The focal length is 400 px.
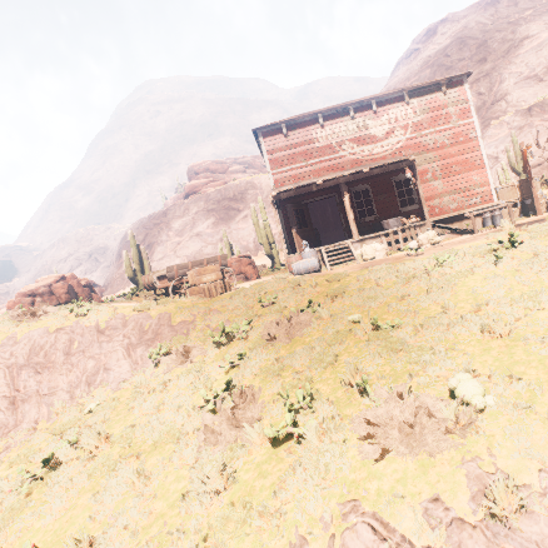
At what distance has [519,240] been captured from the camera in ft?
34.3

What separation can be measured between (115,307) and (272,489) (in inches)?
400

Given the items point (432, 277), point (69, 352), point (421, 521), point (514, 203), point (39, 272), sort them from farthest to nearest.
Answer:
1. point (39, 272)
2. point (514, 203)
3. point (69, 352)
4. point (432, 277)
5. point (421, 521)

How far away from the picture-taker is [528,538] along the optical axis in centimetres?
385

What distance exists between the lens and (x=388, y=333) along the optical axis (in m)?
8.29

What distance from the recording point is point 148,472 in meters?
6.89

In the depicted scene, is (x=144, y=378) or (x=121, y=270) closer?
(x=144, y=378)

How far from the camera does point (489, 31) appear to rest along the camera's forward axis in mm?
45574

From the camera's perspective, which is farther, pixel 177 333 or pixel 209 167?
pixel 209 167

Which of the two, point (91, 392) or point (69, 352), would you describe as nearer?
point (91, 392)

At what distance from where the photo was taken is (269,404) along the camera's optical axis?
743 cm

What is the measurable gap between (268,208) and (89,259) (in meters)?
39.4

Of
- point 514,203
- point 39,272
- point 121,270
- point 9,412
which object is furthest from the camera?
point 39,272

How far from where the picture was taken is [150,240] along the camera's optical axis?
57.6 metres

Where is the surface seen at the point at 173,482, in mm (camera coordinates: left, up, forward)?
(1593, -3311, 6614)

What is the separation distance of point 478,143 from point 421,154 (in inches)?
107

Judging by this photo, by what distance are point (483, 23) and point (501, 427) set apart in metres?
61.0

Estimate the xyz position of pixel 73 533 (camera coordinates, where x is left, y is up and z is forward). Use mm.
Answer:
(2831, -3664, 5962)

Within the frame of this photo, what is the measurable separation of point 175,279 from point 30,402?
6097 mm

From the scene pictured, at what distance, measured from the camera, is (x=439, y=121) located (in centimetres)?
1820

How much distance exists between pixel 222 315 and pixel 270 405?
5514 millimetres

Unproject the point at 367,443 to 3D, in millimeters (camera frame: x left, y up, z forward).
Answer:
(-1277, -2293, 5494)

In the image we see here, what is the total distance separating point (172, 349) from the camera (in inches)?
473
